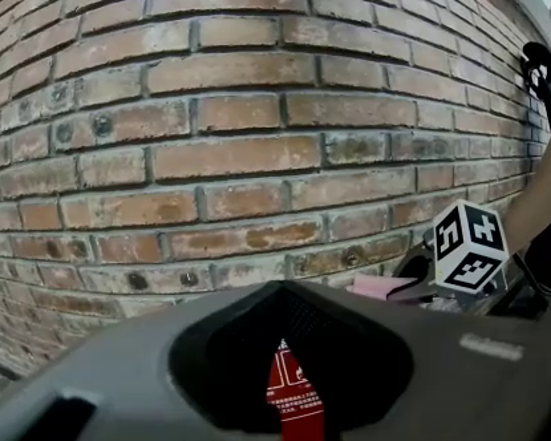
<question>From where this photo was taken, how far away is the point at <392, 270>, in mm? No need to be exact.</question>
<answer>369</answer>
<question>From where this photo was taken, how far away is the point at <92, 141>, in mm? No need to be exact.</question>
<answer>209</answer>
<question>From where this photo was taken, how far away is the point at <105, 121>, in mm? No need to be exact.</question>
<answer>204</answer>
